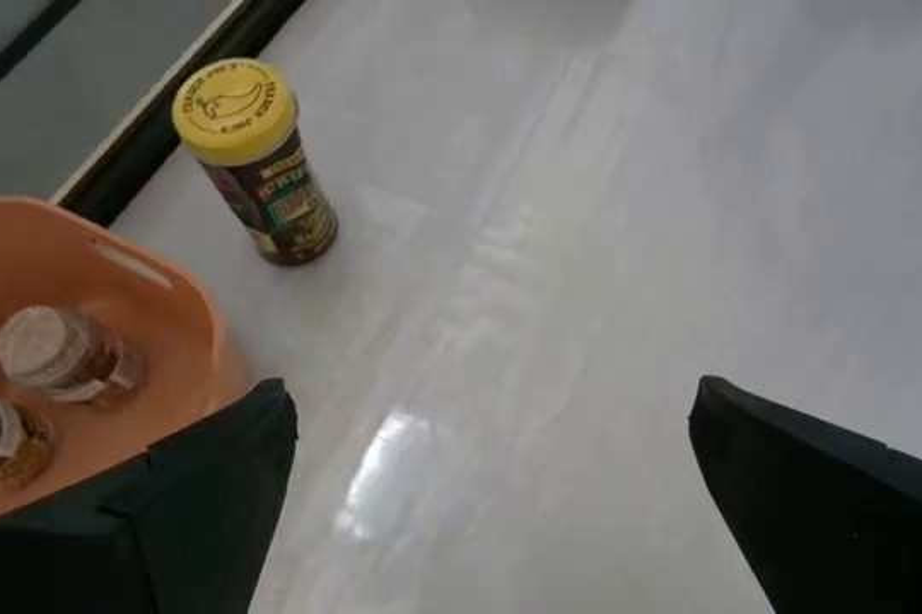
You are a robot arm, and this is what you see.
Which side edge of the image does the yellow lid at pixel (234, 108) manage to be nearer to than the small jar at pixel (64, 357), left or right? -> Right
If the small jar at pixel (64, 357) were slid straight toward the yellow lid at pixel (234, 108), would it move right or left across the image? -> Right
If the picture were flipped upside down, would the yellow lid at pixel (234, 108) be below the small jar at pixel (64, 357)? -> Yes
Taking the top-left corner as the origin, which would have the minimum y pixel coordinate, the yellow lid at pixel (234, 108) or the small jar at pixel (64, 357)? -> The yellow lid
